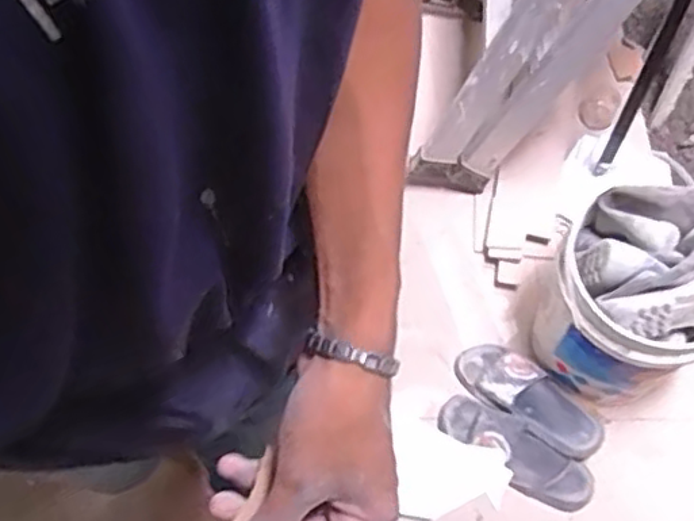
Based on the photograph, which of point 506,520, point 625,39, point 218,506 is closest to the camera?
point 218,506

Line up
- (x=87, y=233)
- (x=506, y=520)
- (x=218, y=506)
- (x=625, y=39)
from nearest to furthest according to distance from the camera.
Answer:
(x=87, y=233), (x=218, y=506), (x=506, y=520), (x=625, y=39)

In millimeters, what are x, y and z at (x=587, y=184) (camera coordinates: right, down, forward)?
(508, -160, 1627)

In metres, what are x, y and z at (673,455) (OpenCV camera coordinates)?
(0.590, 0.353, 1.398)

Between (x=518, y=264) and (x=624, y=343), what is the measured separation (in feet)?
1.34

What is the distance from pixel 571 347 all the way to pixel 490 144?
0.48 m

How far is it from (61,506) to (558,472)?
33.31 inches

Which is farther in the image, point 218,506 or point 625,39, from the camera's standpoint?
point 625,39

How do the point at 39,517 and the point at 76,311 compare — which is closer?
the point at 76,311

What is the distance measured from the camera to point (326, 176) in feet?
1.40

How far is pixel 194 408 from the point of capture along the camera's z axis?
52.5 cm

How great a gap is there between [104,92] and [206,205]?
3.91 inches

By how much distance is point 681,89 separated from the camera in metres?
1.79

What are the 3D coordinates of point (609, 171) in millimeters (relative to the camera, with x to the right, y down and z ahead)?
(548, -186, 1612)

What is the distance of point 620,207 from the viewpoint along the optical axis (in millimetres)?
1244

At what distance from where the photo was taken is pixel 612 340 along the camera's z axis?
3.910 feet

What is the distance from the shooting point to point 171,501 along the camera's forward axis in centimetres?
126.9

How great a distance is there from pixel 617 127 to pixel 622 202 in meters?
0.44

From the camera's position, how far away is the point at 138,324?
1.153 ft

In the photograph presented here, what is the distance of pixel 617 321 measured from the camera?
3.878 ft

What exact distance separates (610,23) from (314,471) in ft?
3.53

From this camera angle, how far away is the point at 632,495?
1.36m

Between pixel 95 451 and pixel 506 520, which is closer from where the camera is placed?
pixel 95 451
